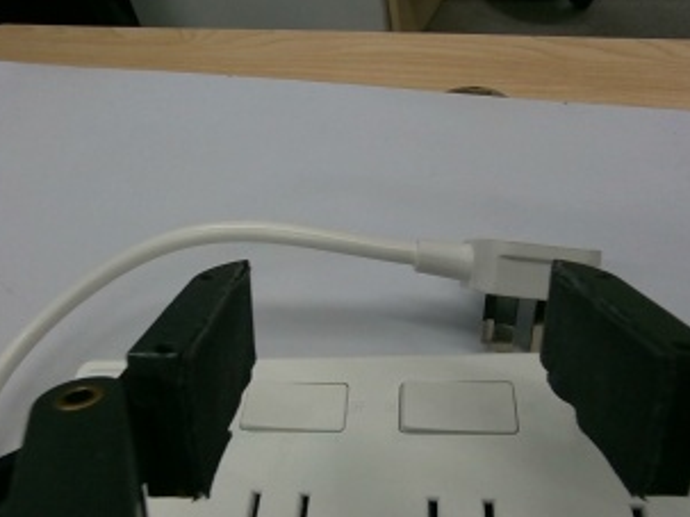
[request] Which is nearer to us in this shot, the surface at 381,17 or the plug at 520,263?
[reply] The plug at 520,263.
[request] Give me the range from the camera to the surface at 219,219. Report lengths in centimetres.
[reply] About 23.3 centimetres.
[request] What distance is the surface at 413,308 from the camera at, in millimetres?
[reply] About 179 millimetres.
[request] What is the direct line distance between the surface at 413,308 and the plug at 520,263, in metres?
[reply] About 0.050 metres.
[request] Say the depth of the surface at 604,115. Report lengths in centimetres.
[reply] About 22.5 centimetres.
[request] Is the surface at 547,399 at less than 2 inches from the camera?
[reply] No.
